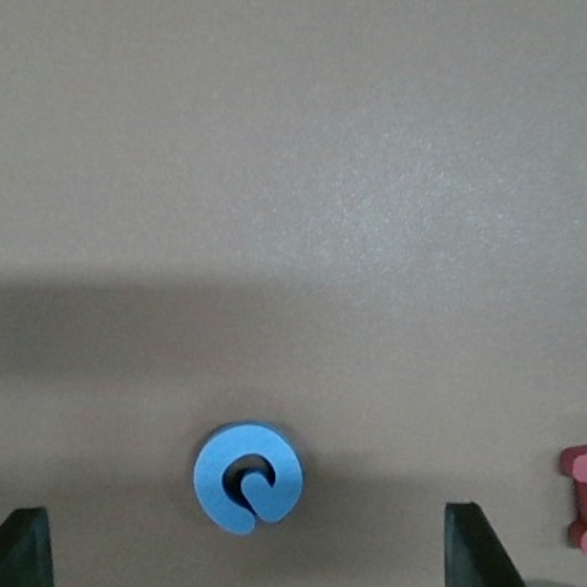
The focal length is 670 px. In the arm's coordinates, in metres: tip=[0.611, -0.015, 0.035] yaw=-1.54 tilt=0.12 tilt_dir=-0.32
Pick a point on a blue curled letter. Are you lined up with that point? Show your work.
Blue curled letter: at (250, 478)
Where the gripper would land: (250, 476)
Gap right in the picture: about 0.000 m
Gap up in the picture: about 0.000 m
Picture right, in the arm's axes = (cos(yaw), sin(yaw)) = (cos(-1.54), sin(-1.54)) = (0.031, -1.000)
Picture up, in the arm's axes = (-sin(yaw), cos(yaw)) = (1.000, 0.031)
Move = gap right * picture right + gap up * picture up = 0.000 * (0.031, -1.000) + 0.000 * (1.000, 0.031) = (0.000, 0.000) m
Goal = tip + move = (0.611, -0.015) + (0.000, 0.000) = (0.611, -0.015) m
Distance to move = sqrt(0.000^2 + 0.000^2) = 0.000 m
Lined up (within 0.02 m)? 0.000 < 0.02, so yes
